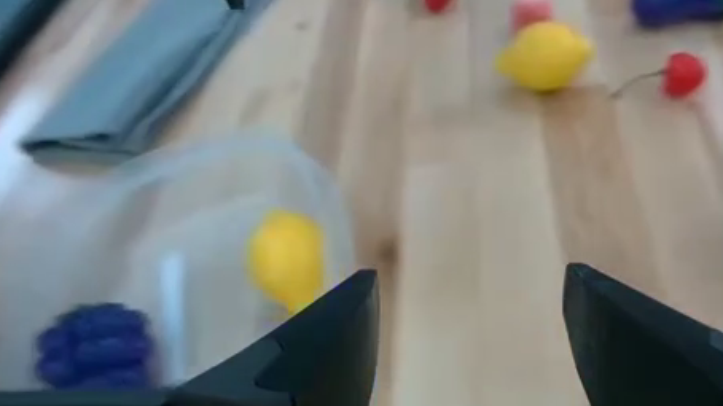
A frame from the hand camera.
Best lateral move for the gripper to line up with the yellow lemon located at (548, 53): right.
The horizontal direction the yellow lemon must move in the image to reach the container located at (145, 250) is left.
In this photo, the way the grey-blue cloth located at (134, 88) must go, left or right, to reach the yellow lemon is right.
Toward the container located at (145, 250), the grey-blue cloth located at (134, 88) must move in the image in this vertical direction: down.
